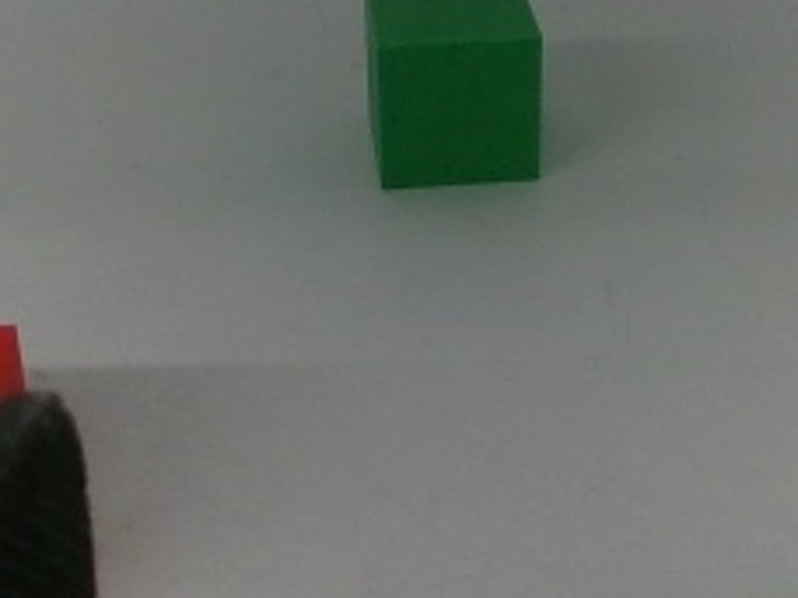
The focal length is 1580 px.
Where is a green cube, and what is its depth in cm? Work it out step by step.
Position in the image: (456, 40)
Endpoints: (368, 83), (539, 76)
Apparent span = sqrt((539 - 368)**2 + (83 - 76)**2) = 171 px
Physical span ~ 5.1 cm
Distance from the camera = focal length * physical span / apparent span = 1580 * 5.1 / 171 = 47.1 cm
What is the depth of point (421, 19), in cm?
47.7
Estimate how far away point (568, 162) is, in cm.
50.5
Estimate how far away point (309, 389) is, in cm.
40.0
